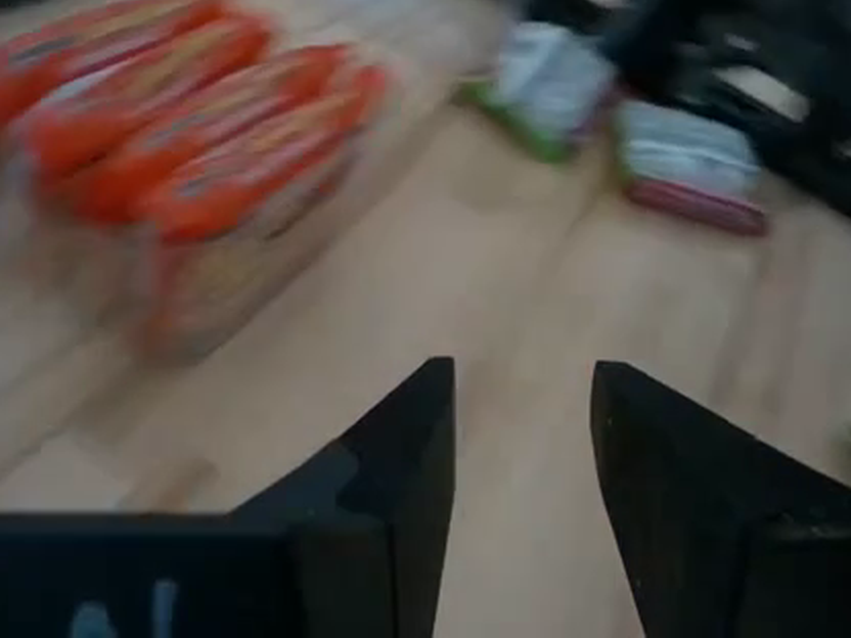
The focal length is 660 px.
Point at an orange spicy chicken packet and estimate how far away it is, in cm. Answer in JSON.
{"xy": [224, 250], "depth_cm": 27.1}
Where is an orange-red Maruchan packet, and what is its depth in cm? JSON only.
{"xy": [13, 74], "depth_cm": 26.3}
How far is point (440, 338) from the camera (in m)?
0.390
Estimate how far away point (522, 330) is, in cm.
41.4
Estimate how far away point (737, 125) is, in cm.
63.2
